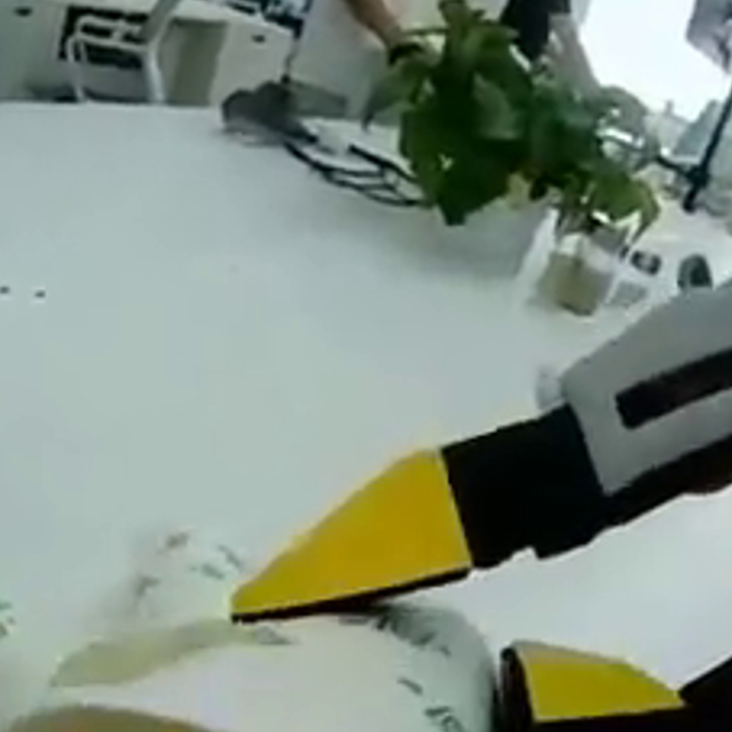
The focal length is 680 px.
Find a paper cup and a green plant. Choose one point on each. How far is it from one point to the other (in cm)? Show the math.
Paper cup: pixel (366, 701), depth ≈ 8.3 cm
Green plant: pixel (494, 127), depth ≈ 76.7 cm
Offset in the image plane ≈ 28.5 cm
Depth offset = 76.7 - 8.3 = 68.4 cm
Distance = √(offset in the image plane² + depth offset²) = √(28.5² + 68.4²) = 74.1 cm
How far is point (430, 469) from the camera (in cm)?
12.0
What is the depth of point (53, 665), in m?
0.19
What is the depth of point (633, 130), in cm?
84.5
